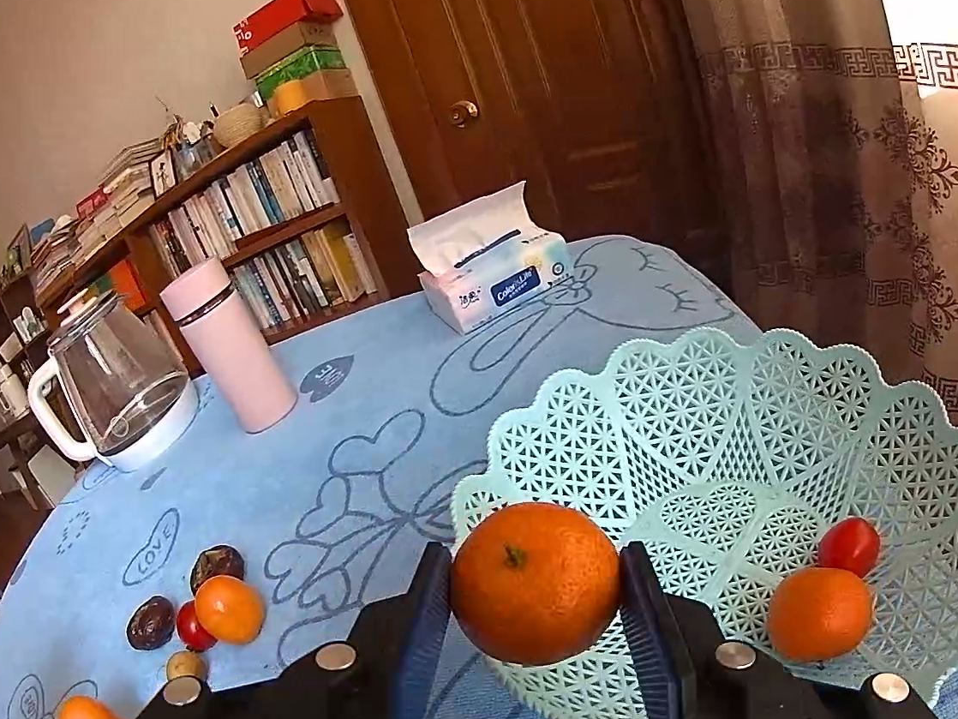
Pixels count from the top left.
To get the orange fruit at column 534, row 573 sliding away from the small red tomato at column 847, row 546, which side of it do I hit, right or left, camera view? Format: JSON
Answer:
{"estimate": "right"}
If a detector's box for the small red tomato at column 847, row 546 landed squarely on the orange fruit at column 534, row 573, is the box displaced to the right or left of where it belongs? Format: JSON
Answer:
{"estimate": "left"}
